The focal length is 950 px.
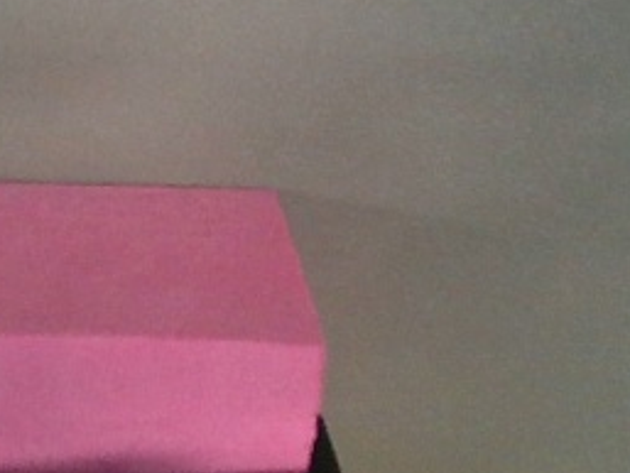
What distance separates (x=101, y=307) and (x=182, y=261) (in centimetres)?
2.0

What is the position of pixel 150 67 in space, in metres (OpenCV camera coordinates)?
(-0.029, -0.030, 0.165)

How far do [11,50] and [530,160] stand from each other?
3.87 inches

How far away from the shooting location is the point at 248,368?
0.13m

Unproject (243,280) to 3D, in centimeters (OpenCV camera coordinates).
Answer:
(-1.1, 0.6, 14.4)

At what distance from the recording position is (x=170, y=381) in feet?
0.42

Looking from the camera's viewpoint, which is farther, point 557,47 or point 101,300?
point 557,47

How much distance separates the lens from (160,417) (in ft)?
0.42

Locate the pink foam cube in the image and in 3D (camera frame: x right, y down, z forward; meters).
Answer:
[96, 437], at (-0.030, 0.027, 0.129)

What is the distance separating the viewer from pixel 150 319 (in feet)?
0.42

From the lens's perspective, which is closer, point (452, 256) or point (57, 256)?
point (57, 256)

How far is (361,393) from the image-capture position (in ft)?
0.66

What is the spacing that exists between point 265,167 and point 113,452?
6.6 centimetres

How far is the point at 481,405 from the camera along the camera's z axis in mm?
208

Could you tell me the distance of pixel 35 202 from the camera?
163 mm

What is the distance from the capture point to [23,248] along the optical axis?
0.14m

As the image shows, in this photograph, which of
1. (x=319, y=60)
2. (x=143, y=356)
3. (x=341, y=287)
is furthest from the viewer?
(x=341, y=287)
